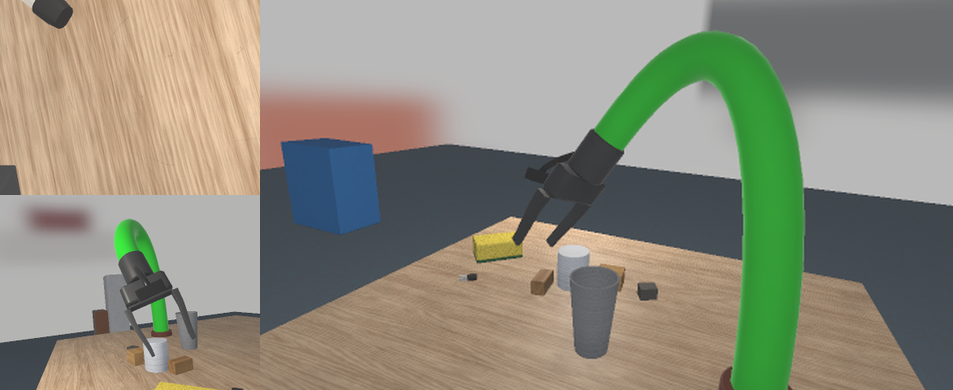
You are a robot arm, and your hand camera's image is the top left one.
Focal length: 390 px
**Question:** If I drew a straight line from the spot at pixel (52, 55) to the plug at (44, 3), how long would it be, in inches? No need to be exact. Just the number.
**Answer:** 1

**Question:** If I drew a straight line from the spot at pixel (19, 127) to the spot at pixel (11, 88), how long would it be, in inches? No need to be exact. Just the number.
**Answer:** 1

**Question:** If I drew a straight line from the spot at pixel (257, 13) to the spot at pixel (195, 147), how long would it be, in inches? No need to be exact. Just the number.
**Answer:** 3

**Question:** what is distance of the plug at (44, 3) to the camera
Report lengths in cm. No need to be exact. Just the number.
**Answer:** 20

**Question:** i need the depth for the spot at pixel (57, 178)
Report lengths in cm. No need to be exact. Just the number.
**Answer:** 21

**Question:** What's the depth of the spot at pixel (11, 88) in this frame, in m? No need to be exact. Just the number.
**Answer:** 0.23

